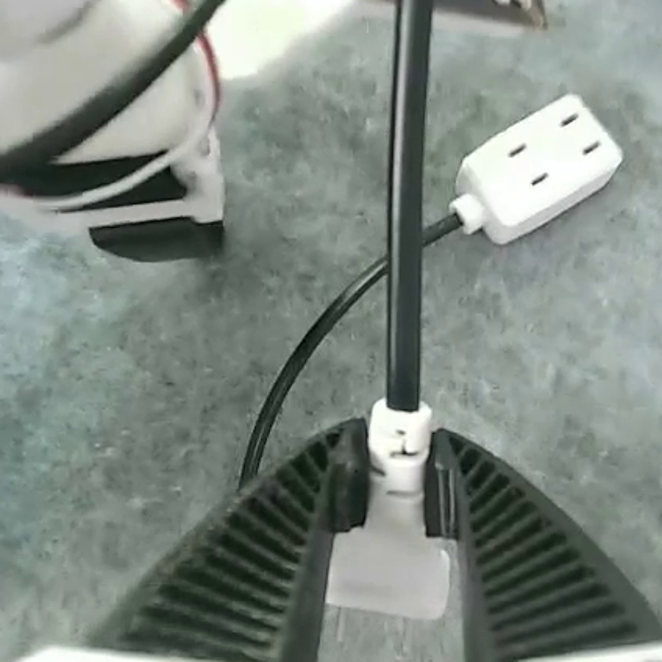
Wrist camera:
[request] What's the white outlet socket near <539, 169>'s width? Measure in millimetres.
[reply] 32
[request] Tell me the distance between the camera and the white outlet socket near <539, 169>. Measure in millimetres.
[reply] 224
